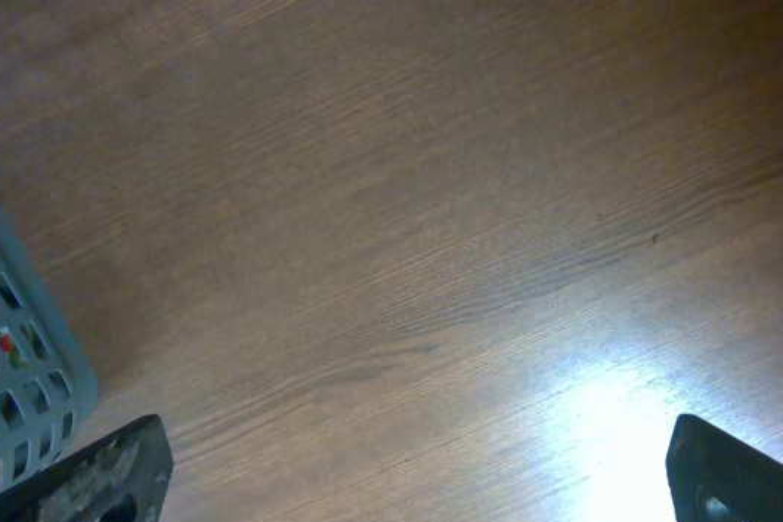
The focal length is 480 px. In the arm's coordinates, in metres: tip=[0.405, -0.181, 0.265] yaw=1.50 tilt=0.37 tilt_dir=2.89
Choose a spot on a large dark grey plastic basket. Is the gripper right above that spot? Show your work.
Large dark grey plastic basket: at (49, 386)
Where the gripper would land: (402, 287)
Gap right in the image ≈ -0.227 m
Gap up in the image ≈ -0.057 m
Image right, in the arm's axes = (cos(yaw), sin(yaw)) = (cos(1.50), sin(1.50)) = (0.071, 0.997)
Image up, in the arm's axes = (-sin(yaw), cos(yaw)) = (-0.997, 0.071)
Move = gap right × image right + gap up × image up = -0.227 × (0.071, 0.997) + (-0.057) × (-0.997, 0.071) = (0.041, -0.230) m
New position = tip + move = (0.405, -0.181) + (0.041, -0.230) = (0.446, -0.411) m
Length of the move = √(0.041² + (-0.230)²) = 0.234 m
Lined up (within 0.02 m)? 0.234 ≥ 0.02, so no
